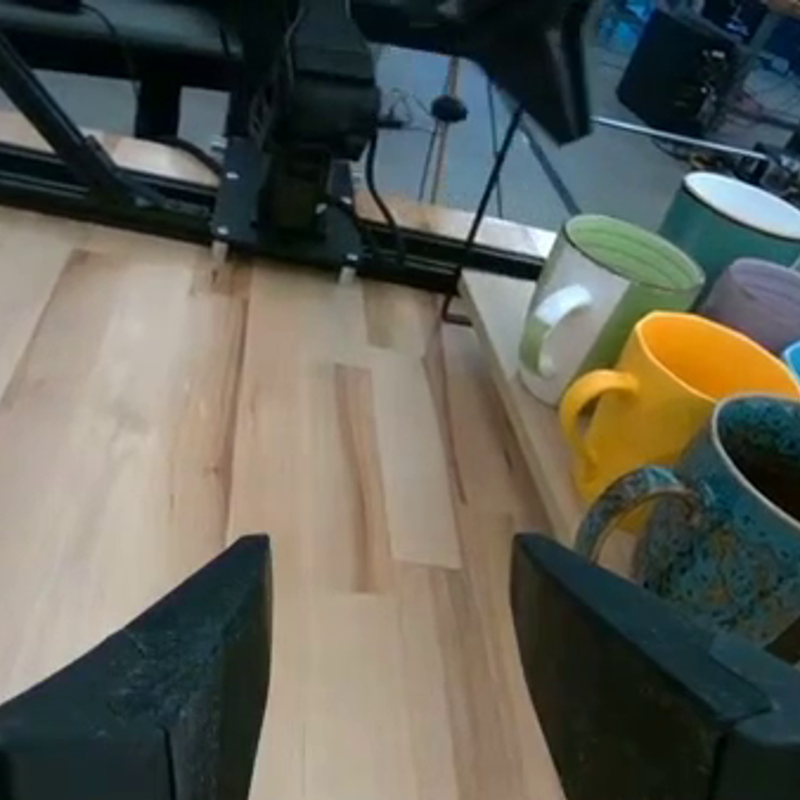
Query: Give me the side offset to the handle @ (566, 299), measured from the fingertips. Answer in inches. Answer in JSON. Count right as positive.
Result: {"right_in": 5.1}
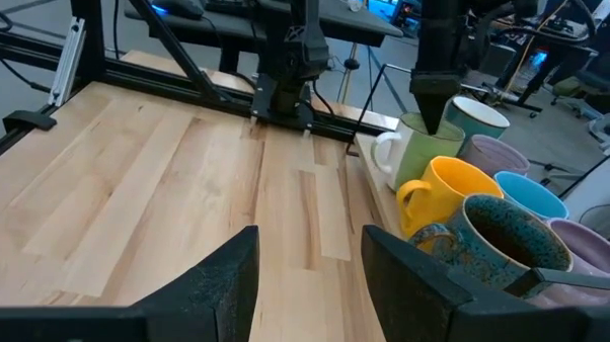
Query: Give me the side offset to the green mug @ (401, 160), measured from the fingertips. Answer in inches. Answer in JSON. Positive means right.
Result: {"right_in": 6.1}
